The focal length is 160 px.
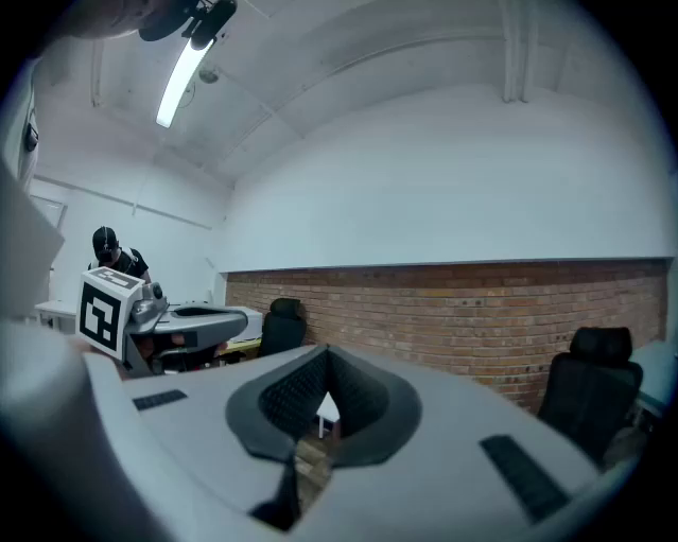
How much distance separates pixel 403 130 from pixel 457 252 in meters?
1.032

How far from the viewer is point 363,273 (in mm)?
1145

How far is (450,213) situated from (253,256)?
1804 millimetres

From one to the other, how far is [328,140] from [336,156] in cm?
31.2

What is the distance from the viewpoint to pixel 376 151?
1.065 metres

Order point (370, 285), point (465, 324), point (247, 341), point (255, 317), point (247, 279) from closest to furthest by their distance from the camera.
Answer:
point (465, 324)
point (370, 285)
point (247, 341)
point (255, 317)
point (247, 279)

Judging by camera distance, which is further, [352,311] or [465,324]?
[352,311]

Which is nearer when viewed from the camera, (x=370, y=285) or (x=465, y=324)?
(x=465, y=324)

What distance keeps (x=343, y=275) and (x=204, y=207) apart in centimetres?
251.4

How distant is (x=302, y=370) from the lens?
8.4 cm

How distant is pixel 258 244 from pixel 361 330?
1363 millimetres

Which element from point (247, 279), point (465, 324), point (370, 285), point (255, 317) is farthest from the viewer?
point (247, 279)

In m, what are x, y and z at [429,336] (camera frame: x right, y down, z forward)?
(0.549, 0.400, 0.867)

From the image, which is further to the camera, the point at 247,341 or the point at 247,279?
the point at 247,279

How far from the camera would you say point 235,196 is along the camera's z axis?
2232mm

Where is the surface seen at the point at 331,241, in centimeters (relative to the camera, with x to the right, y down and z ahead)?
(-5.4, -21.5, 114.6)

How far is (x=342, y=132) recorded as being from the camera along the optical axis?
1.267 m

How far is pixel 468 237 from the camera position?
28.35 inches

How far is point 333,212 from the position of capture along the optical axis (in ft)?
3.849

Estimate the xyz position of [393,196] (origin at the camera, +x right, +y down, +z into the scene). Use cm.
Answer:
(35.3, -48.2, 96.1)

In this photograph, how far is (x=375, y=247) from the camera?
0.979 m

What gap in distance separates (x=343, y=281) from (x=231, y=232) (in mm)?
1899

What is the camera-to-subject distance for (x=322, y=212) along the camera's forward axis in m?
1.231
